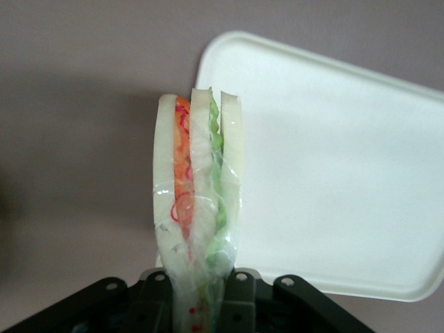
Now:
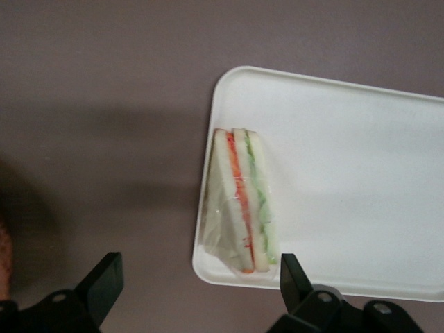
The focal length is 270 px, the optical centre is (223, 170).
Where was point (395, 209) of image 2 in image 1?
[380, 207]
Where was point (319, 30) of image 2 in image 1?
[326, 3]
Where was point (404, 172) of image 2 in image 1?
[394, 170]
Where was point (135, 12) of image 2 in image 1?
out of view
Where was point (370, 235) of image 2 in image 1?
[352, 232]
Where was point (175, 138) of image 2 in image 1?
[152, 110]
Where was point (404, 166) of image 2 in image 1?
[395, 163]
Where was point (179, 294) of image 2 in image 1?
hidden
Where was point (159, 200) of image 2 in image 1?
[129, 180]
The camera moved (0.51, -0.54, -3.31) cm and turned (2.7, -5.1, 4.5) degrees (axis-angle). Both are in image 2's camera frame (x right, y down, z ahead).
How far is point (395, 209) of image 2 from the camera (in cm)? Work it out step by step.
Same point in image 1: (380, 207)
Lens distortion: small
Corrected for the turn = (380, 207) rotated by (-2.7, 5.1, -4.5) degrees = (418, 208)
Disparity in x = 418 − 395 = 23 px
Pixels from centre = 418 − 223 = 195 px
Depth = (focal length × move right − pixels from centre × move ahead) ÷ disparity = (270 × 0.51 − 195 × (-3.31)) ÷ 23 = (137.7 − (-645.45)) ÷ 23 = 783.15 ÷ 23 = 34.0 cm
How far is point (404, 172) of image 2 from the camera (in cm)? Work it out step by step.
Same point in image 1: (394, 170)
Lens distortion: small
Corrected for the turn = (394, 170) rotated by (-2.7, 5.1, -4.5) degrees = (430, 168)
Disparity in x = 430 − 404 = 26 px
Pixels from centre = 430 − 223 = 207 px
Depth = (focal length × move right − pixels from centre × move ahead) ÷ disparity = (270 × 0.51 − 207 × (-3.31)) ÷ 26 = (137.7 − (-685.17)) ÷ 26 = 822.87 ÷ 26 = 31.6 cm
